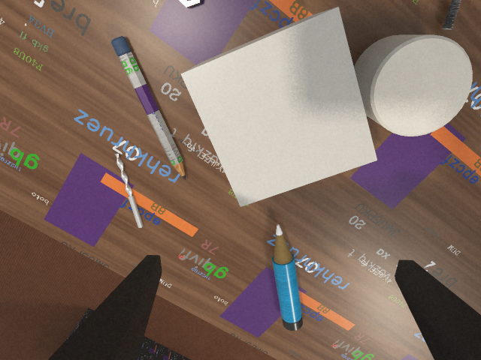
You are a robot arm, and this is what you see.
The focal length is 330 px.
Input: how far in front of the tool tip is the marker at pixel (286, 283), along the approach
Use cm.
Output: About 10.7cm.
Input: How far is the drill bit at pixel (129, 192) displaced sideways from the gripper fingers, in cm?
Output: Left 8.7cm.
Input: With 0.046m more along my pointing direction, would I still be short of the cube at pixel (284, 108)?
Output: Yes.
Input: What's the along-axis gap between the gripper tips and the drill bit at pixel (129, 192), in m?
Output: About 0.124m.
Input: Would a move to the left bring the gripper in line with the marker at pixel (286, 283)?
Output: No.
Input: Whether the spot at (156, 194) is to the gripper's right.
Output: No.
